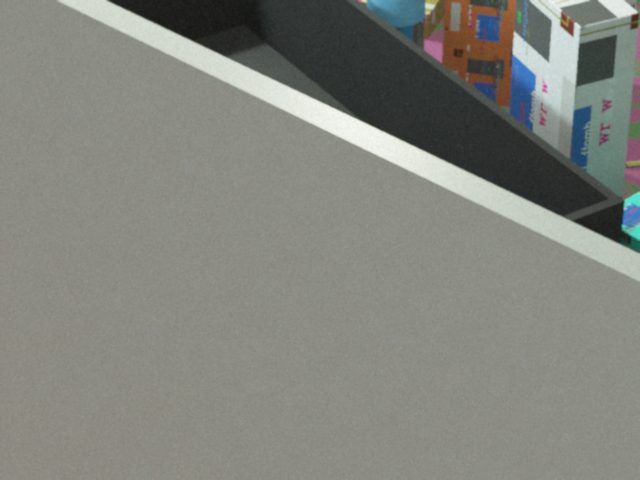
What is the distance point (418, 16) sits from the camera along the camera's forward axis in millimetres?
2176

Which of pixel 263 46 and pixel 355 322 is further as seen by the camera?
pixel 263 46

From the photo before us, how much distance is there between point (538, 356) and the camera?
1266 mm

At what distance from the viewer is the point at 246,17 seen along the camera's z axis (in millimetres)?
2355

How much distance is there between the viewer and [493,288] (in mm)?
1267

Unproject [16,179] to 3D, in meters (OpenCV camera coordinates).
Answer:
(-0.201, -0.040, 1.546)

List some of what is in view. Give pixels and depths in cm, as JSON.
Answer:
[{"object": "box", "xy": [577, 80], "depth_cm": 200.4}]

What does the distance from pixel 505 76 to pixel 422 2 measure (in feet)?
0.377

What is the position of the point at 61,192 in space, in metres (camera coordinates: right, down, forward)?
(-0.168, -0.031, 1.516)

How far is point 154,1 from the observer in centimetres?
228.8

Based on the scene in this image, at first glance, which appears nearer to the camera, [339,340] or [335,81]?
[339,340]

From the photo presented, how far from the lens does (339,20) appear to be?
2.191 m

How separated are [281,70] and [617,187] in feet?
1.256

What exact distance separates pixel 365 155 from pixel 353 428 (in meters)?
0.198

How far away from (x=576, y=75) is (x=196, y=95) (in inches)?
27.31

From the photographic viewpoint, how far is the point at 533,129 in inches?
82.62

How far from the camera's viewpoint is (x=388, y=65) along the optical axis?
7.013ft
